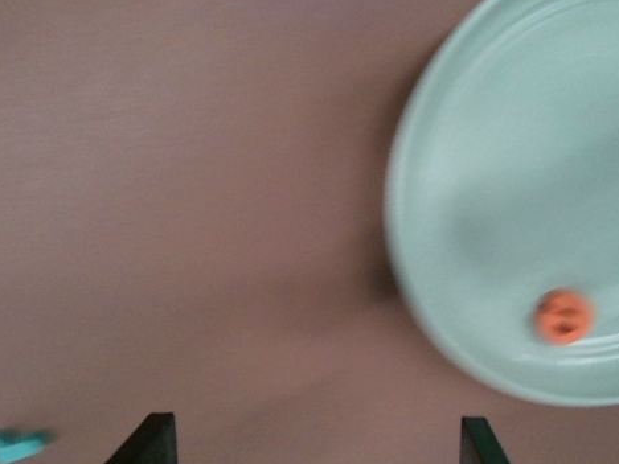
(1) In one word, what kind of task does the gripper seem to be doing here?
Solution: Tidying
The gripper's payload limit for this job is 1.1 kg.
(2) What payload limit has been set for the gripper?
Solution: The payload limit is 1.1 kg.
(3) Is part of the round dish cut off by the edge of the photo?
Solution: Yes, on the right side.
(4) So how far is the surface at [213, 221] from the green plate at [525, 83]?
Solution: About 5.8 inches
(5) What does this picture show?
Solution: A pale green plate with a small orange object on it rests on a brownish surface, with a teal object at the lower left and two dark gripper tips at the bottom edge.
